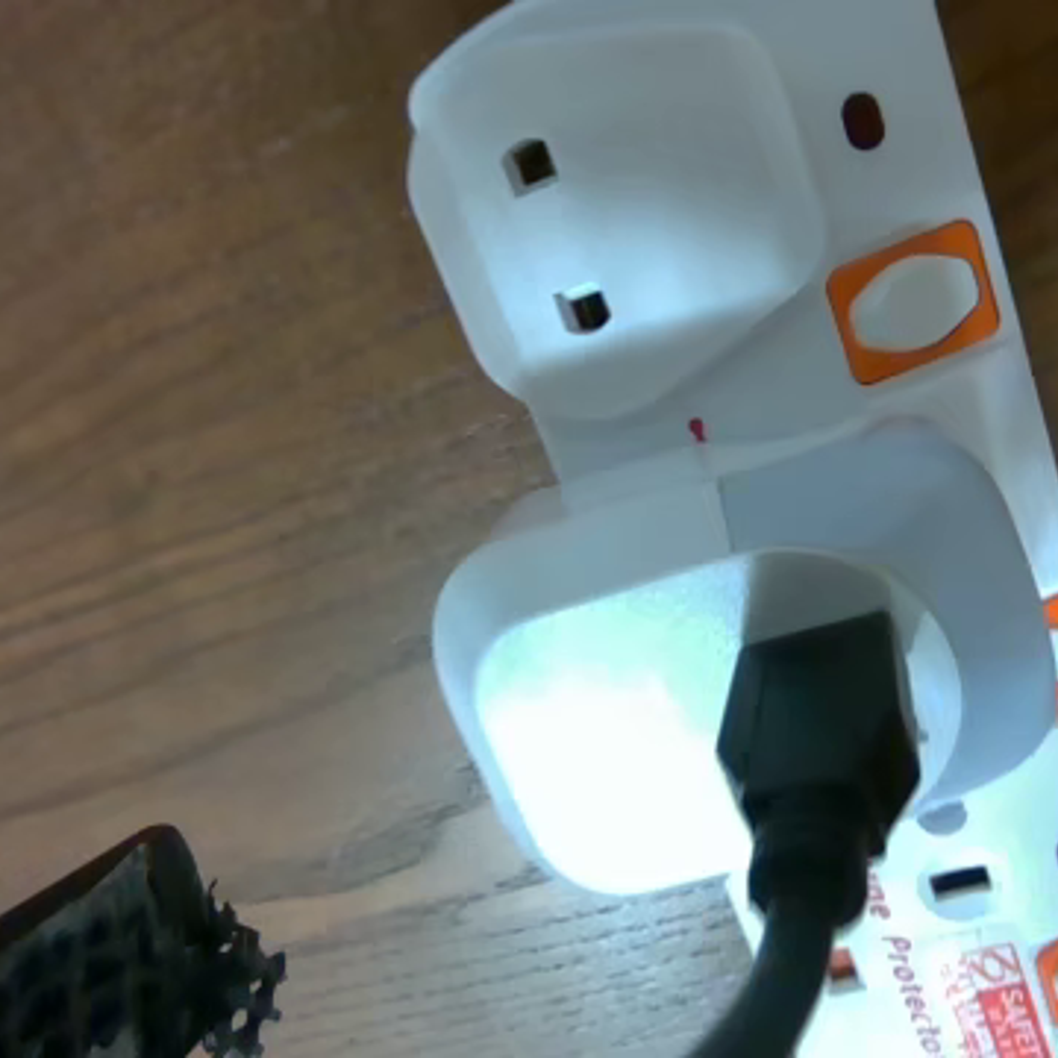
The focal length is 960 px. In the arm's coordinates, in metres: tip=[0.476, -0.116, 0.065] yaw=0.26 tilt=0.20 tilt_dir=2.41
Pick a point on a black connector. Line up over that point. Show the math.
Black connector: at (815, 747)
Where the gripper would land: (665, 766)
Offset right in the picture ≈ 0.015 m
Offset up in the picture ≈ 0.021 m
Picture right, in the arm's axes = (cos(yaw), sin(yaw)) = (cos(0.26), sin(0.26)) = (0.966, 0.257)
Picture up, in the arm's axes = (-sin(yaw), cos(yaw)) = (-0.257, 0.966)
Move = offset right * picture right + offset up * picture up = 0.015 * (0.966, 0.257) + 0.021 * (-0.257, 0.966) = (0.009, 0.024) m
Goal = tip + move = (0.476, -0.116) + (0.009, 0.024) = (0.485, -0.092) m
Length of the move = sqrt(0.009^2 + 0.024^2) = 0.026 m
Lined up before the move (within 0.02 m)? 0.026 >= 0.02, so no
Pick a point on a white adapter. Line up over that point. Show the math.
White adapter: at (697, 180)
Where the gripper would land: (665, 766)
Offset right in the picture ≈ 0.002 m
Offset up in the picture ≈ 0.068 m
Picture right, in the arm's axes = (cos(yaw), sin(yaw)) = (cos(0.26), sin(0.26)) = (0.966, 0.257)
Picture up, in the arm's axes = (-sin(yaw), cos(yaw)) = (-0.257, 0.966)
Move = offset right * picture right + offset up * picture up = 0.002 * (0.966, 0.257) + 0.068 * (-0.257, 0.966) = (-0.016, 0.066) m
Goal = tip + move = (0.476, -0.116) + (-0.016, 0.066) = (0.460, -0.050) m
Length of the move = sqrt((-0.016)^2 + 0.066^2) = 0.068 m
Lined up before the move (within 0.02 m)? 0.068 >= 0.02, so no
